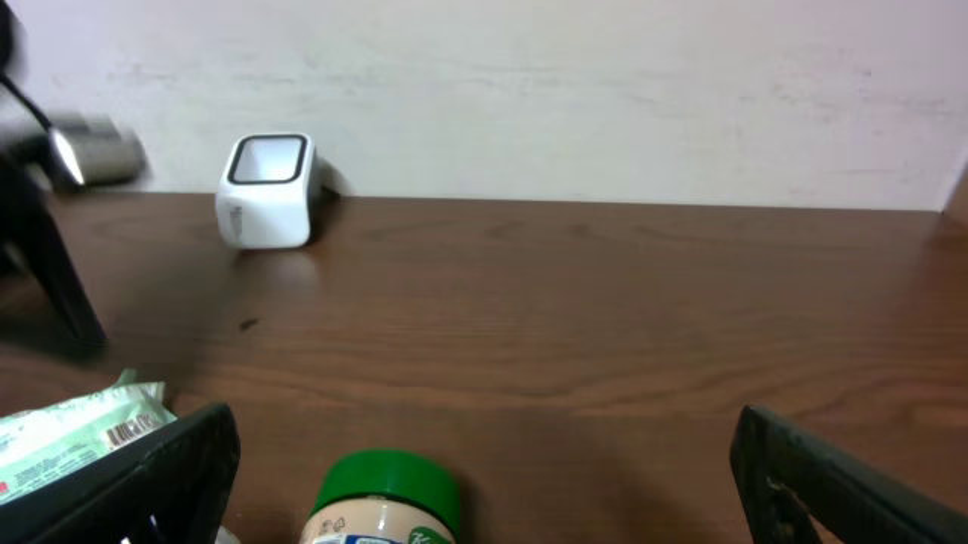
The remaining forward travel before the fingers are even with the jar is 66 millimeters.
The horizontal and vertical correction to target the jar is 37 millimeters left and 93 millimeters down.
